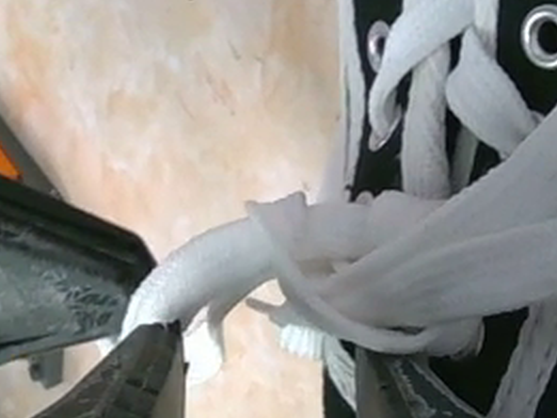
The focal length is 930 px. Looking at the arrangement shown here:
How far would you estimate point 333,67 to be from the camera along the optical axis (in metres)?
0.243

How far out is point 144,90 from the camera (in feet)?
1.081

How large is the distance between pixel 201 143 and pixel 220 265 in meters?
0.174

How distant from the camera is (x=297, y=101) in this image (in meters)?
0.260

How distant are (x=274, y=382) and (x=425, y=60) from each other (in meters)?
0.198

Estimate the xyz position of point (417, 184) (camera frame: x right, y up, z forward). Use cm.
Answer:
(2.1, 0.4, 13.6)

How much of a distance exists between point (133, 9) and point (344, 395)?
202mm

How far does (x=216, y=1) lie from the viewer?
27.8 cm

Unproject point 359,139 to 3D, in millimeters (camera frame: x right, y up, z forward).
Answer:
(14, 12, 156)

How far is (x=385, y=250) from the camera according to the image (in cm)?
12.4

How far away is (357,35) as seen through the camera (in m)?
0.160

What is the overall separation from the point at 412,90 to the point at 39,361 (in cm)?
38.2

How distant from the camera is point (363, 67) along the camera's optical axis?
0.158 meters

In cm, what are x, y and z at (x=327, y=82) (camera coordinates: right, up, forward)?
(1.3, 3.4, 24.8)

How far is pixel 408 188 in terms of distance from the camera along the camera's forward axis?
0.453 ft

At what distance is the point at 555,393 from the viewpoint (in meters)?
0.122

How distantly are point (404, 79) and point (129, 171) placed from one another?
0.751ft
